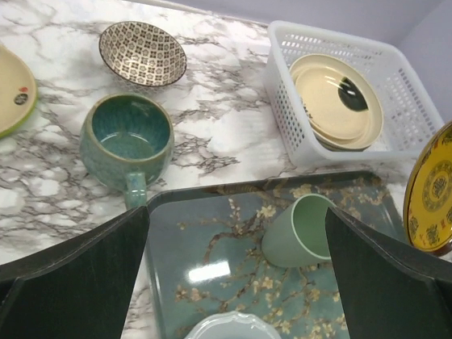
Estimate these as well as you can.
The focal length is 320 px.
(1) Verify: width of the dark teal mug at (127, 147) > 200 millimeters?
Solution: no
